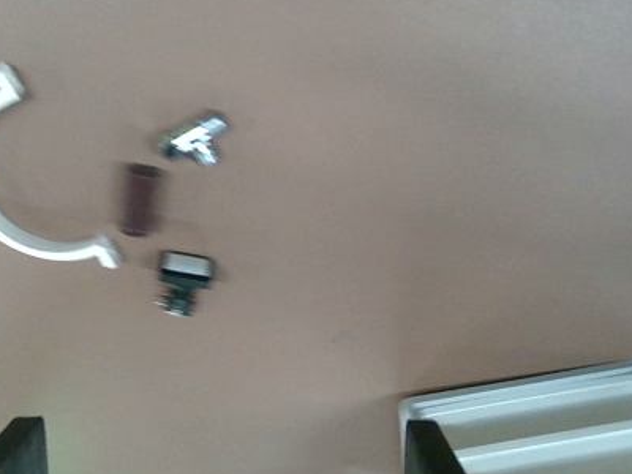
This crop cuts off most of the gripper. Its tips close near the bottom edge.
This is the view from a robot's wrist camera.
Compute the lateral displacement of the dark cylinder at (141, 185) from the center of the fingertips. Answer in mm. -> 98 mm left to line up with the dark cylinder at (141, 185).
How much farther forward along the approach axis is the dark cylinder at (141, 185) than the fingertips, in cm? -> 38 cm ahead.
